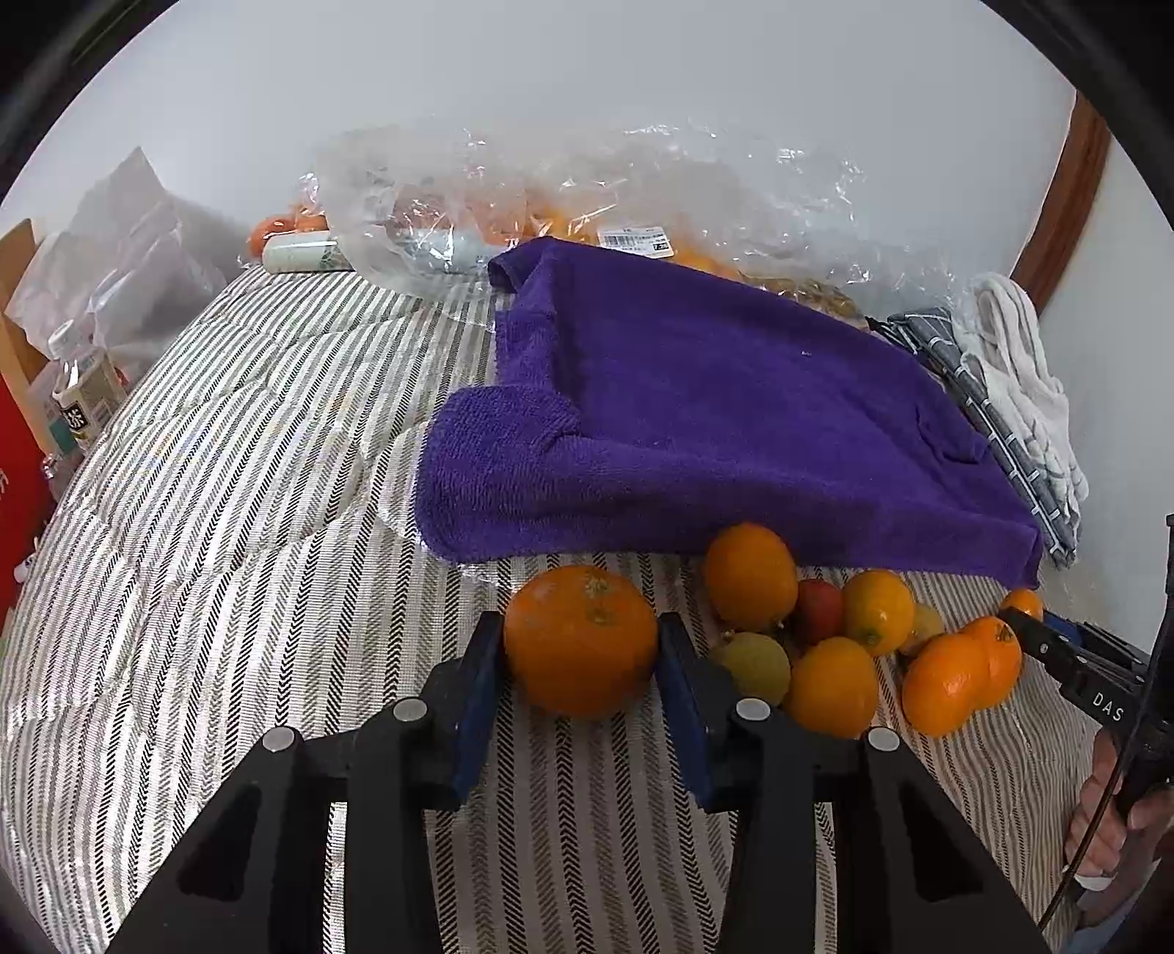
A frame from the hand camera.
* **measured distance the striped cover @ (234, 571) to the large orange @ (580, 630) (inches):** 5
* **less depth (the purple towel vs the large orange @ (580, 630)):** large orange
* **camera range to the striped cover @ (234, 571) (inches):** 5
